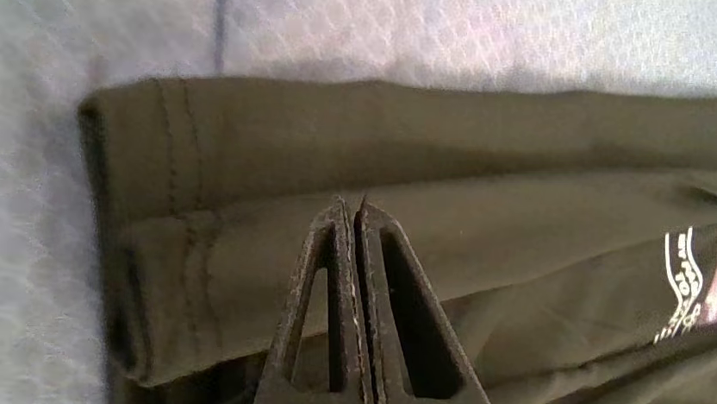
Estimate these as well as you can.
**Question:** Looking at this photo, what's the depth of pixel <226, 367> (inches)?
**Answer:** The picture puts pixel <226, 367> at a depth of 6 inches.

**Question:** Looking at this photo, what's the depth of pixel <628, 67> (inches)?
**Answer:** The picture puts pixel <628, 67> at a depth of 11 inches.

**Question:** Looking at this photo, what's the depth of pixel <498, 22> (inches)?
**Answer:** The picture puts pixel <498, 22> at a depth of 8 inches.

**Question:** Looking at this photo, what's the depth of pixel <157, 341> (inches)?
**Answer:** The picture puts pixel <157, 341> at a depth of 5 inches.

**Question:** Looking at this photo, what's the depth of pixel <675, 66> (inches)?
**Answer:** The picture puts pixel <675, 66> at a depth of 12 inches.

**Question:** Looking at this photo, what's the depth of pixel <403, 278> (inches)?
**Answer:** The picture puts pixel <403, 278> at a depth of 4 inches.

